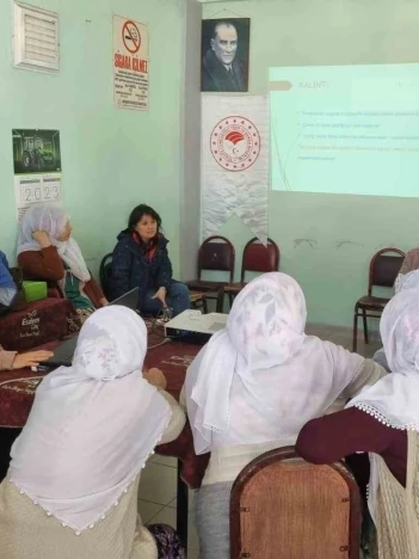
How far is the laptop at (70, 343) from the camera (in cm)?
234.8
